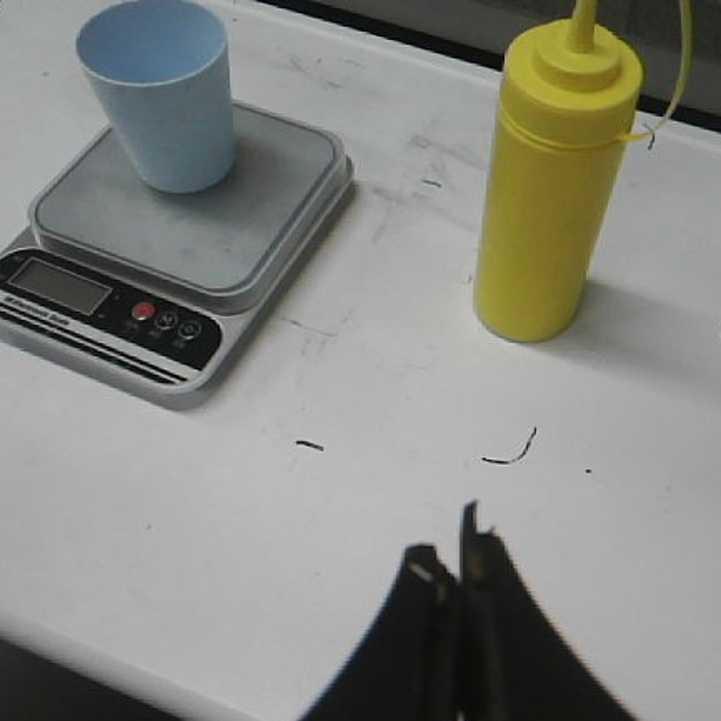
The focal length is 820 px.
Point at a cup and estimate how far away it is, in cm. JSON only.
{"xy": [152, 54], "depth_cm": 45.1}
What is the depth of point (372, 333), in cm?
47.4
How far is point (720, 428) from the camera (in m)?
0.452
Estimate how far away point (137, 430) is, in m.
0.430
